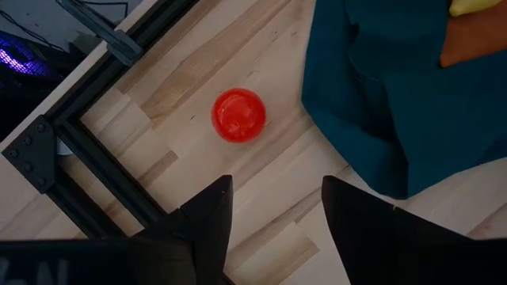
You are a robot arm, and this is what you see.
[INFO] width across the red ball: 0.052 meters
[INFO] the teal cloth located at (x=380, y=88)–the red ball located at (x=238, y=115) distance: 0.142 meters
